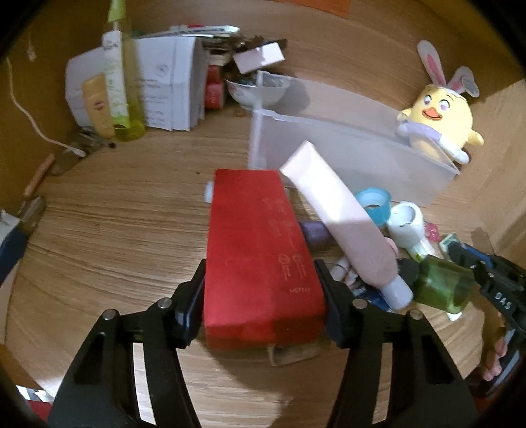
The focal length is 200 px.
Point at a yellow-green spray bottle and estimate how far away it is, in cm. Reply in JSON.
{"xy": [125, 119], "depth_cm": 19.8}
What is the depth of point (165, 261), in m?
0.133
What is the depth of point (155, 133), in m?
0.239
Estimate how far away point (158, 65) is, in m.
0.172
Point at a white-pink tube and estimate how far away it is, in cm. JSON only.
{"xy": [347, 222], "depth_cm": 13.5}
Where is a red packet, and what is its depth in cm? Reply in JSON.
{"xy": [263, 293], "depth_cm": 8.3}
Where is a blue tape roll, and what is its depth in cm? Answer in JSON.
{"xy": [375, 201], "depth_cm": 17.1}
